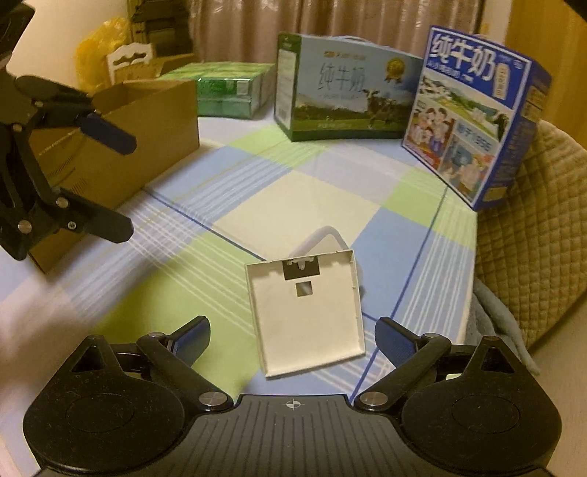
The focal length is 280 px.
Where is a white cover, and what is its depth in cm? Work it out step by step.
Position in the image: (306, 312)
Edge pixels: (299, 257), (315, 369)
Size in the image = √((315 − 299)² + (369 − 257)²) = 113 px
Real size ≈ 9.0 cm
Depth = focal length × real size ÷ size in the image = 280 × 9.0 ÷ 113 = 22.3 cm
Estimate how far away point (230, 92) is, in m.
0.500
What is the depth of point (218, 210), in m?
0.332
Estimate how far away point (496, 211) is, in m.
0.435
